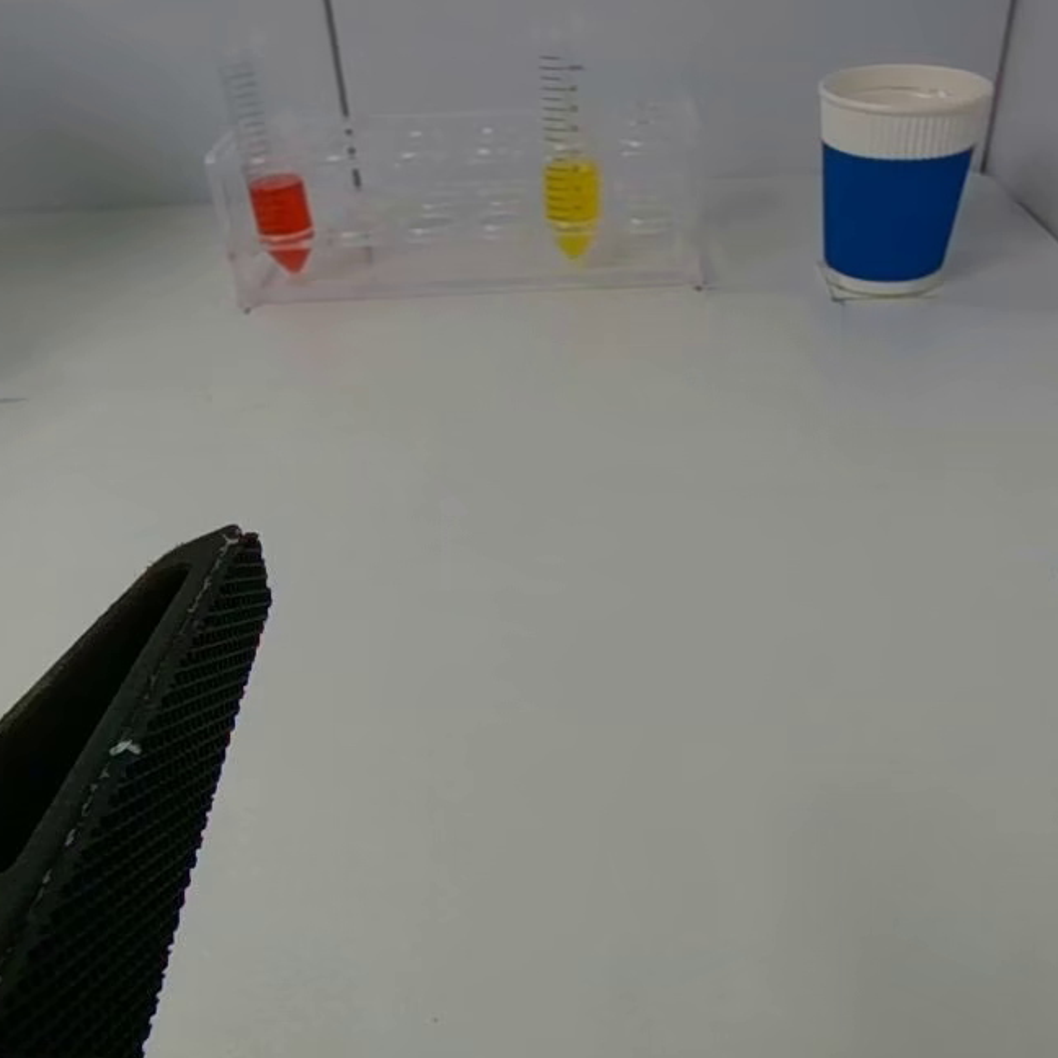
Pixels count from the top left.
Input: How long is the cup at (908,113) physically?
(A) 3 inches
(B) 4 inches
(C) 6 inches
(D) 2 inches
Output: (B) 4 inches
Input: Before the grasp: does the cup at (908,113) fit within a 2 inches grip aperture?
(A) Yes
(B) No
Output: (B) No
